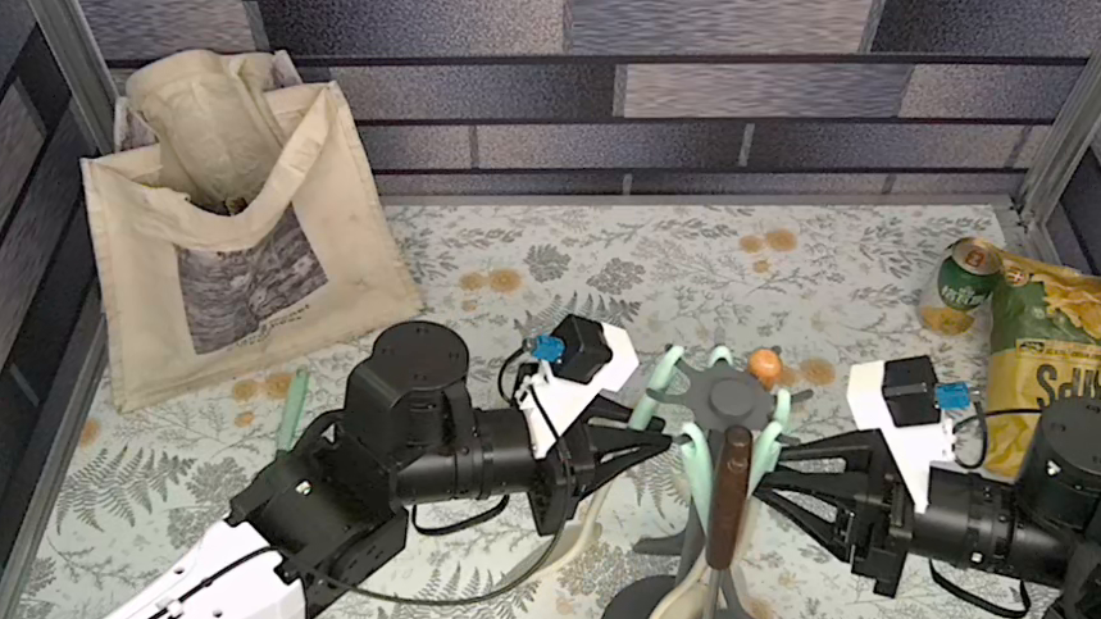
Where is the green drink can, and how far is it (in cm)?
(972, 265), 102.2 cm
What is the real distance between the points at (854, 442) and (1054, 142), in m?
0.79
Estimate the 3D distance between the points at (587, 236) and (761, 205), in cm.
24.3
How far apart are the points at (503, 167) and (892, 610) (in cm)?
70.3
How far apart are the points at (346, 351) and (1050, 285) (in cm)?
78.5
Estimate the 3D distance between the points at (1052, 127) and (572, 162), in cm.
61.3
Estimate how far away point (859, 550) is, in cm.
58.8
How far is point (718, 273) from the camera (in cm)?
116.5
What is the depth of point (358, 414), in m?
0.53
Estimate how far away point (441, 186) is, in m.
1.26
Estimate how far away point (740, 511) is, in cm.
56.7
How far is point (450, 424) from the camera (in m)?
0.56
